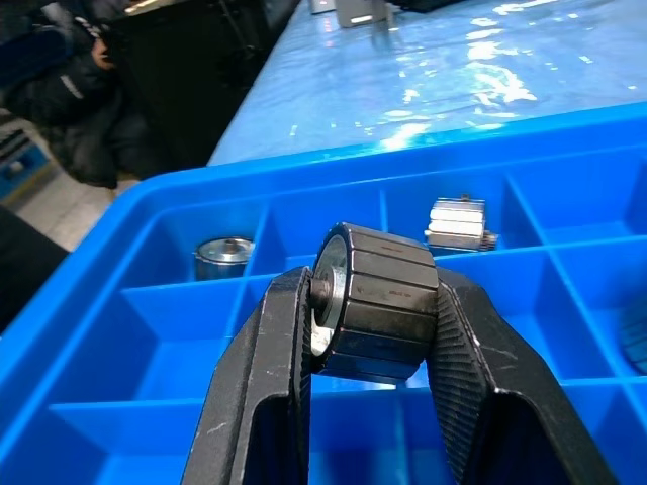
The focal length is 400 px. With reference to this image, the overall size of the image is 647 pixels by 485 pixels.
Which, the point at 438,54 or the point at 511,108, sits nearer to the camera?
the point at 511,108

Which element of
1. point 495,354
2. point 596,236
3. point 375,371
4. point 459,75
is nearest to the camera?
point 495,354

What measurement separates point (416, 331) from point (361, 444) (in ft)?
0.18

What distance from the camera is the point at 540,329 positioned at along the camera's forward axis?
136mm

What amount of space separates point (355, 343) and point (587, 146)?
0.13 meters

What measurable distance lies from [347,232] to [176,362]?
4.14 inches

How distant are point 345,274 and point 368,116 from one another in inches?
10.07

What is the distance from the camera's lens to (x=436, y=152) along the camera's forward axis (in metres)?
0.15

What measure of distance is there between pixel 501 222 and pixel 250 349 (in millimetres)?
131

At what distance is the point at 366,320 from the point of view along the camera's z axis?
0.262 ft

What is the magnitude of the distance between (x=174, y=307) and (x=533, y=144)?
15.1 centimetres

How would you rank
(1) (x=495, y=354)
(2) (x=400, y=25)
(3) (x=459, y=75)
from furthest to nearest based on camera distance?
(2) (x=400, y=25), (3) (x=459, y=75), (1) (x=495, y=354)

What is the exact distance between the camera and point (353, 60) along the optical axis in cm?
43.8

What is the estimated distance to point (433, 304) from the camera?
83mm

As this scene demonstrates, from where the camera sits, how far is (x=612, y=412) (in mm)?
98

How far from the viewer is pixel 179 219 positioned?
7.04 inches

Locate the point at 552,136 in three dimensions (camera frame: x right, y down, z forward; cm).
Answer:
(8.8, -4.0, 14.7)

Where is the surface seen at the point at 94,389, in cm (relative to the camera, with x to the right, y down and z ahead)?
(-7.6, 5.0, 13.4)

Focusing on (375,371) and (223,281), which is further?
(223,281)

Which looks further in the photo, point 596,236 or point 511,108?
point 511,108

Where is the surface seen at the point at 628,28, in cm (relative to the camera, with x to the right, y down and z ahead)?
(27.2, -18.8, 34.5)

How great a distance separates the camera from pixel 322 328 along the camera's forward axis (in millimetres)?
89

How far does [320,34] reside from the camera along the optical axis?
0.56 metres
